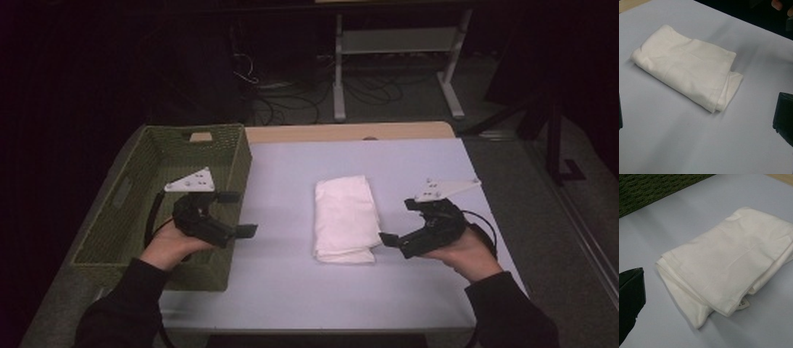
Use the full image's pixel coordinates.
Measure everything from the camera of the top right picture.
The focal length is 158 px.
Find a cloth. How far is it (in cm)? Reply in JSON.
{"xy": [689, 72], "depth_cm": 30.2}
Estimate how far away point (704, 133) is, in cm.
25.4
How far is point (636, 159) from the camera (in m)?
0.212
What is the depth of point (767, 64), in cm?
40.2
